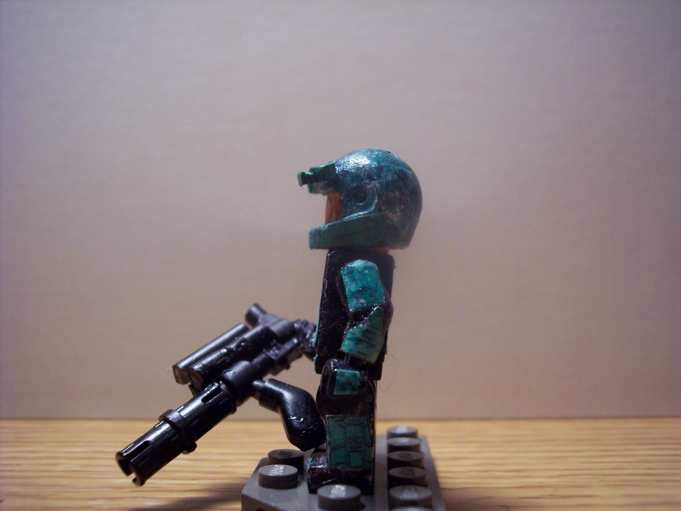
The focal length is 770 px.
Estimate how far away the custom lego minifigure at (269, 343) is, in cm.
9.9
